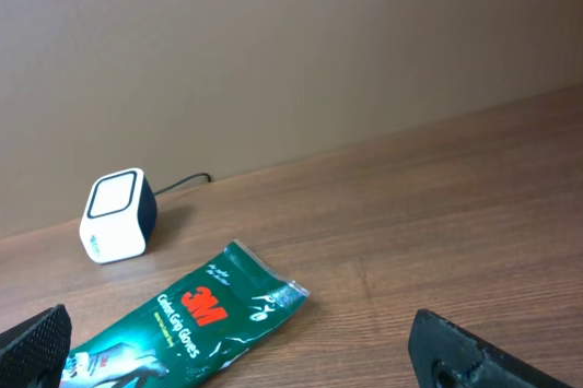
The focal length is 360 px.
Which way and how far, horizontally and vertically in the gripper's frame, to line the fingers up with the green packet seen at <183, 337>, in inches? 2.0 inches to the left and 6.7 inches down
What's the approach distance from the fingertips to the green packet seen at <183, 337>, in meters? 0.158 meters
